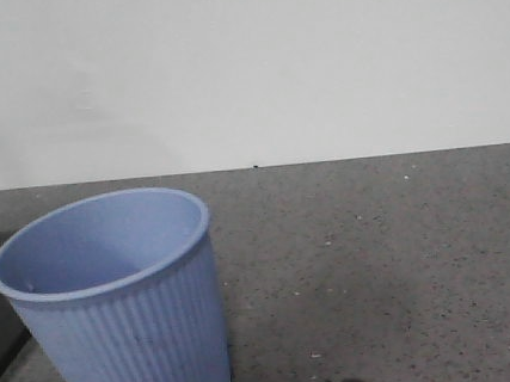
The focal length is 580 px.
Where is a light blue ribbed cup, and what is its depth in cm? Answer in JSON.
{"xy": [112, 296], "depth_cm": 19.9}
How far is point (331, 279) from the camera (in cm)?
37.4
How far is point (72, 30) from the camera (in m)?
0.48
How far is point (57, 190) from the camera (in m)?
0.55
